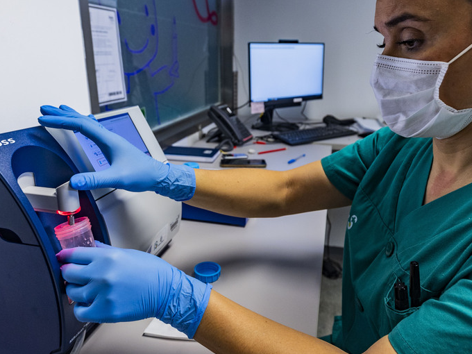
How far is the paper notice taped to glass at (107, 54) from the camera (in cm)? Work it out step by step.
Edges: (102, 5), (113, 103)
Physical size across the line of sight ≈ 34.0 cm
Size in pixels = √((113 - 102)² + (103 - 5)²) = 99 px
Focal length ≈ 380 px
Distance = focal length × physical size / size in pixels = 380 × 34.0 / 99 = 130.5 cm
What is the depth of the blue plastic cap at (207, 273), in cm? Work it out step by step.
Edges: (194, 272), (220, 272)
Physical size across the line of sight ≈ 5.6 cm
Size in pixels = 220 - 194 = 26 px
Distance = focal length × physical size / size in pixels = 380 × 5.6 / 26 = 81.8 cm
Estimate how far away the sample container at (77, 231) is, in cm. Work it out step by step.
Edges: (54, 231), (92, 231)
Physical size across the line of sight ≈ 5.7 cm
Size in pixels = 92 - 54 = 38 px
Distance = focal length × physical size / size in pixels = 380 × 5.7 / 38 = 57.0 cm
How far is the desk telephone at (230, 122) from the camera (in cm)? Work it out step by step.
Edges: (211, 105), (243, 143)
Physical size across the line of sight ≈ 24.4 cm
Size in pixels = √((243 - 211)² + (143 - 105)²) = 50 px
Distance = focal length × physical size / size in pixels = 380 × 24.4 / 50 = 185.4 cm
